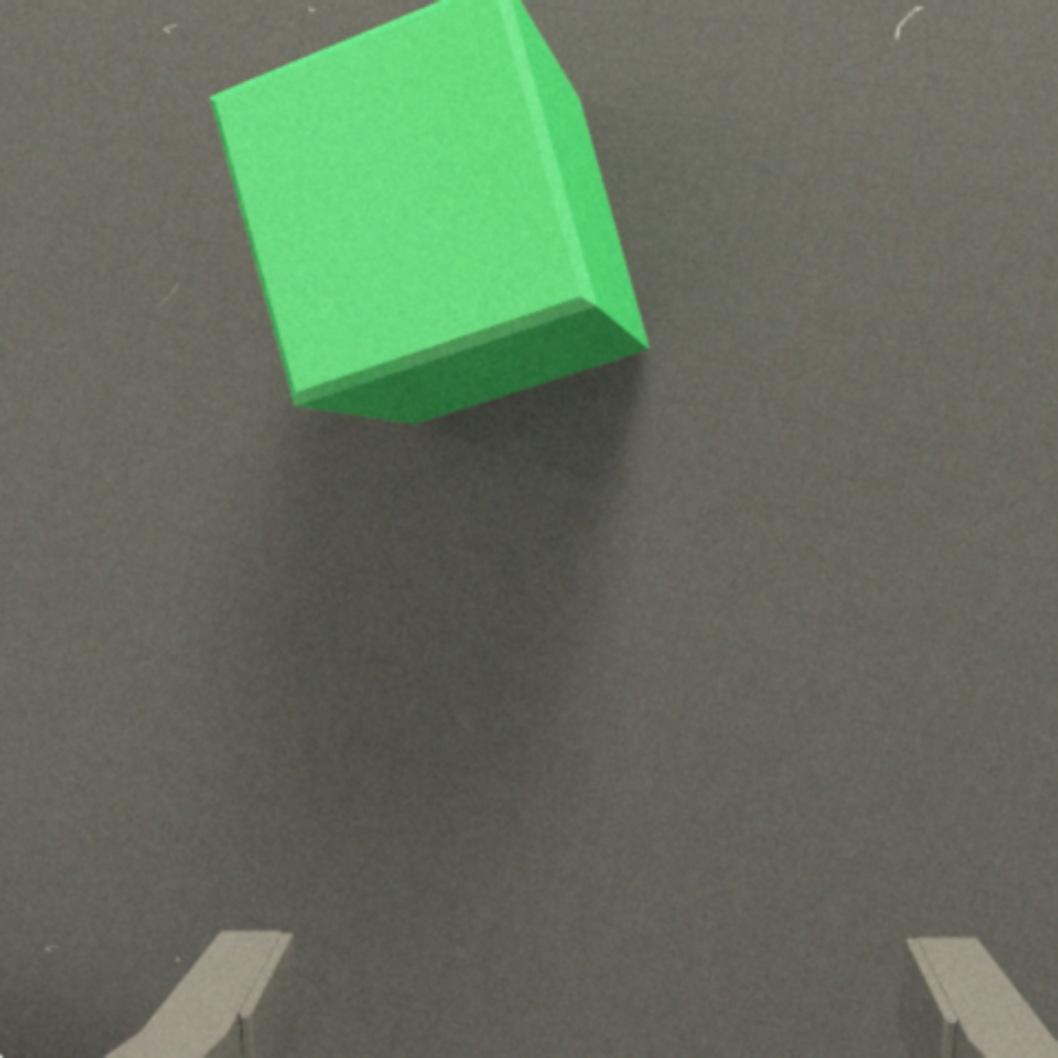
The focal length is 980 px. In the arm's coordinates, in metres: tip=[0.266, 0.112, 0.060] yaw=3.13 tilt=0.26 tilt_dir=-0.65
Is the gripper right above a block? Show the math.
Block: pixel (428, 217)
Where the gripper would land: (644, 874)
Gap right in the image: about -0.022 m
Gap up in the image: about 0.107 m
Image right, in the arm's axes = (cos(yaw), sin(yaw)) = (cos(3.13), sin(3.13)) = (-1.000, 0.012)
Image up, in the arm's axes = (-sin(yaw), cos(yaw)) = (-0.012, -1.000)
Move = gap right * image right + gap up * image up = -0.022 * (-1.000, 0.012) + 0.107 * (-0.012, -1.000) = (0.021, -0.107) m
Target = tip + move = (0.266, 0.112) + (0.021, -0.107) = (0.287, 0.005) m
Distance to move = sqrt(0.021^2 + (-0.107)^2) = 0.109 m
Lined up (within 0.02 m)? 0.109 >= 0.02, so no
